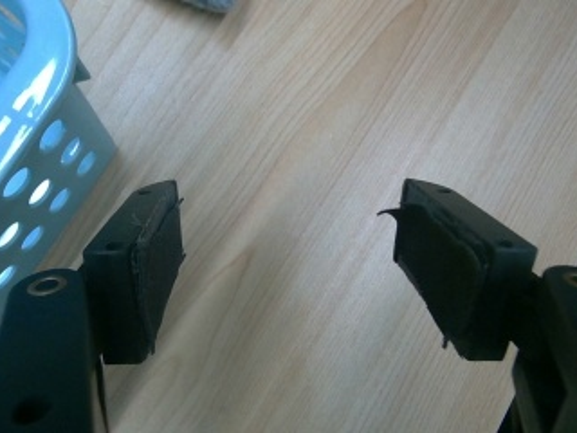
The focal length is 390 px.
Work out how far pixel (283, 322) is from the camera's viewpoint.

Around 6.1 in.

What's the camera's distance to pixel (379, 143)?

Around 6.8 in.

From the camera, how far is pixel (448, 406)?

Around 6.4 in.

